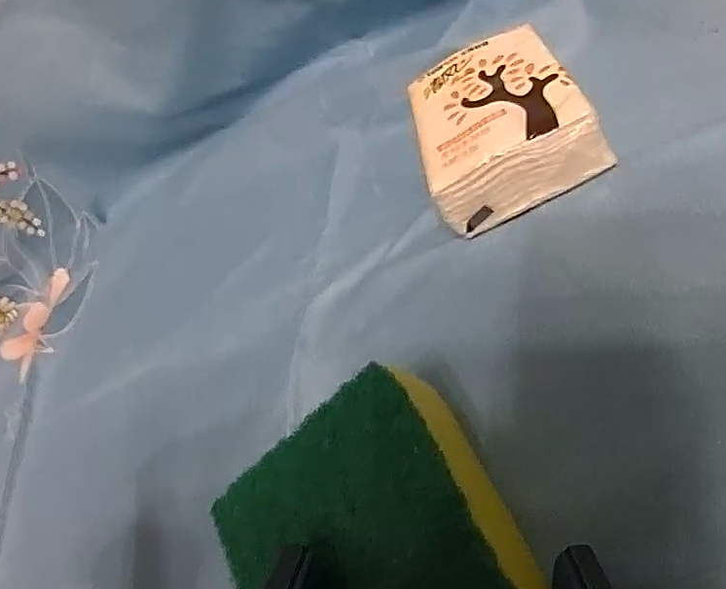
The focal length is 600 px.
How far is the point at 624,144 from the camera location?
16.4cm

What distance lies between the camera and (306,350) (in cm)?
20.1

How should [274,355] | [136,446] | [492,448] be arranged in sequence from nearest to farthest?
[492,448] < [274,355] < [136,446]

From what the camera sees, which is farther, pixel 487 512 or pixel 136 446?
pixel 136 446

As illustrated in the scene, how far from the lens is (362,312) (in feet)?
0.634

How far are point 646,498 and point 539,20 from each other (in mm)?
189

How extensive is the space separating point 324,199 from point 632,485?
17.1 centimetres

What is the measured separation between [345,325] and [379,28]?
0.183m

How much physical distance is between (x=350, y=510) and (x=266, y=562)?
26 mm

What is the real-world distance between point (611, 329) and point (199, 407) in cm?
15.8

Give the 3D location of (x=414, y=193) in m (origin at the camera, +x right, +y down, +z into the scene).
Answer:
(0.018, -0.036, 0.212)

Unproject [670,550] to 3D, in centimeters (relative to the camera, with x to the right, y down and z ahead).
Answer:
(6.1, 5.0, 10.0)

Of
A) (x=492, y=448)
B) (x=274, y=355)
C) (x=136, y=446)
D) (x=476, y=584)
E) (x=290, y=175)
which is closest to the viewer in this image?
(x=476, y=584)

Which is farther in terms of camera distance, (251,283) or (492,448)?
(251,283)

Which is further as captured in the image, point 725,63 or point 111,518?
point 111,518

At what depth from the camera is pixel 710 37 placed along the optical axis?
0.162 meters

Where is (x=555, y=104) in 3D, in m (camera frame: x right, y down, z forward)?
(0.052, -0.055, 0.157)

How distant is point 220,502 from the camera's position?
0.145 m

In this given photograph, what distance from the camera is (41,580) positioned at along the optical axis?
24.5 cm

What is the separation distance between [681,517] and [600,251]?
0.074m

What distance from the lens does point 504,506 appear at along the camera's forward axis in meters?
0.124

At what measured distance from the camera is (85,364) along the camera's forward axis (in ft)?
1.054

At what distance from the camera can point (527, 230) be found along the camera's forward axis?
0.170 m
